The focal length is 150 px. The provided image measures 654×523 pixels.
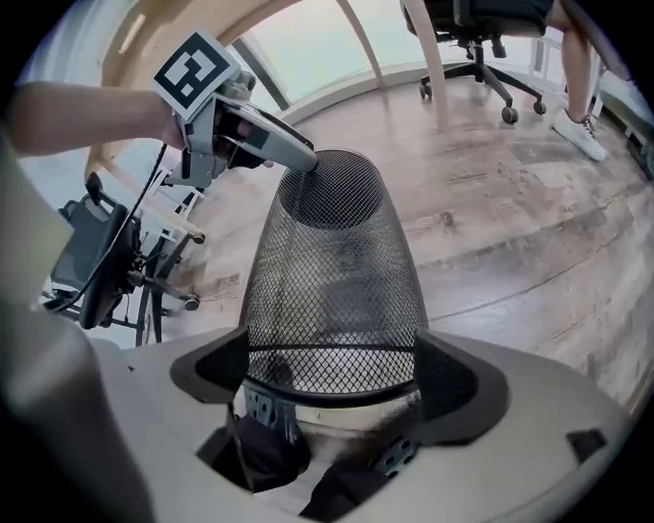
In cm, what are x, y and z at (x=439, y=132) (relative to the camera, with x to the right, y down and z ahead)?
(36.4, -41.0, 35.6)

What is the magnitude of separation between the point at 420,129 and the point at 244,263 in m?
0.76

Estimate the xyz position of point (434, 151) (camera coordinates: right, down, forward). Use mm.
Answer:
(305, -303, 340)

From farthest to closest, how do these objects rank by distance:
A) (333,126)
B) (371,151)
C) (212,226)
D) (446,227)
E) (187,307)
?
(212,226), (333,126), (187,307), (371,151), (446,227)

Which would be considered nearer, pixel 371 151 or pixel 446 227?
pixel 446 227

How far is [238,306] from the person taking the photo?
42.3 cm

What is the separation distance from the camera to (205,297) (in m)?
0.52

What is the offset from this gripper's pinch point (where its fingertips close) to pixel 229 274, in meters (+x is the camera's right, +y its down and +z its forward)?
(-0.351, 0.009, 0.394)

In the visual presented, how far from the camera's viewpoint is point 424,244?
0.28 m

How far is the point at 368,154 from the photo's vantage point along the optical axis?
435mm

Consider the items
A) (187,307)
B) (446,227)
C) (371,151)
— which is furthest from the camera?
(187,307)

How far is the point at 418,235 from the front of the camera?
290 mm

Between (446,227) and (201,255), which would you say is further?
(201,255)

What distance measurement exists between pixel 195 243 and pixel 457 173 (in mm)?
1252

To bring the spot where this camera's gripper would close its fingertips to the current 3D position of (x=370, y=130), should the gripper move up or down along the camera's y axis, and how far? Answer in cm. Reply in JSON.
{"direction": "up", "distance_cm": 54.3}

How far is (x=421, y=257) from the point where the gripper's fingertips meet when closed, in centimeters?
25.5

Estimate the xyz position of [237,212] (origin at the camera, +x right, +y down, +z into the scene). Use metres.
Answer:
(-0.424, -0.206, 0.645)

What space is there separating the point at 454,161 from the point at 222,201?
1.11 meters

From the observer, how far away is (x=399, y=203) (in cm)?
33.2

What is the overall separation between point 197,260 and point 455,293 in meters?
1.02

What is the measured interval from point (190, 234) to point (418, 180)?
104.2 centimetres

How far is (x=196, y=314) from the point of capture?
0.52 m

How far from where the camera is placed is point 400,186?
34.7 centimetres

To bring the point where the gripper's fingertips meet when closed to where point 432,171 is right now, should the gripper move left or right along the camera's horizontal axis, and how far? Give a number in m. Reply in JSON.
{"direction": "right", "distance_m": 0.276}

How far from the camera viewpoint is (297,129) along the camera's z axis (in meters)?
0.77

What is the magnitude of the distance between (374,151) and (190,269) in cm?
103.8

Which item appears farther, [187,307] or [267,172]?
[267,172]
